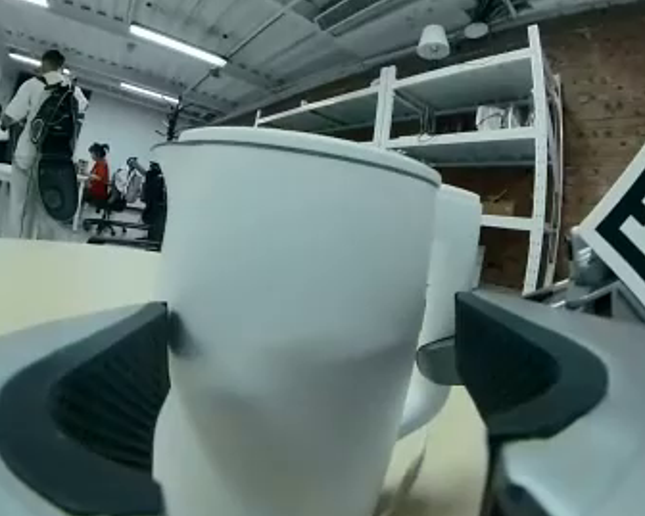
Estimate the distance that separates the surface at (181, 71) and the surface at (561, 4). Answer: Roughly 511.1 cm.
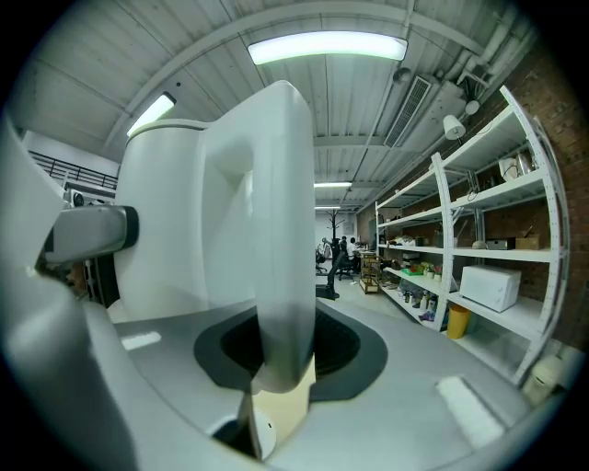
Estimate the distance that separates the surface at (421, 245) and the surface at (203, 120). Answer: Roughly 365.8 cm.
